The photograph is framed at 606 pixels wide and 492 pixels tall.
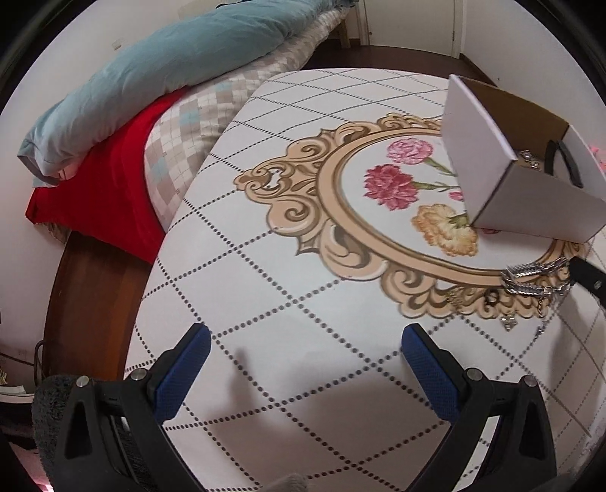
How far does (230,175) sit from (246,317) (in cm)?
13.3

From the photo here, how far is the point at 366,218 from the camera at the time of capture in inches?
6.09

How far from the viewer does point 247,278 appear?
153 millimetres

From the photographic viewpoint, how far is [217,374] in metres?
0.129

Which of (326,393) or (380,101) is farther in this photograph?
(380,101)

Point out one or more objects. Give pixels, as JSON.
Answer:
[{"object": "chain", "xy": [530, 279]}]

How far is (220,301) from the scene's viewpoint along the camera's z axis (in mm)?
150

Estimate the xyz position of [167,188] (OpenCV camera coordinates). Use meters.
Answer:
(-0.166, -0.083, 0.236)

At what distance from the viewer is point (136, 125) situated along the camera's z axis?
8.50 inches

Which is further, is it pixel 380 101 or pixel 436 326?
pixel 380 101

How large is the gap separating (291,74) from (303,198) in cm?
27.5

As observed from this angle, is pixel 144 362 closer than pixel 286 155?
Yes

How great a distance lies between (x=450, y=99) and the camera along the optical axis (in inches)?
5.28

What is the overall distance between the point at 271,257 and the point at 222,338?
0.064m

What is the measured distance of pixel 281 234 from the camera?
163 mm

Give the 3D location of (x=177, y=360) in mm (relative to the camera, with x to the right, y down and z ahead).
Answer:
(-51, 42, 76)

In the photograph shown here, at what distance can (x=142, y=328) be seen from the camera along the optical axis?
0.151 meters

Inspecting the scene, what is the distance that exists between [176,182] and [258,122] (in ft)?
0.393
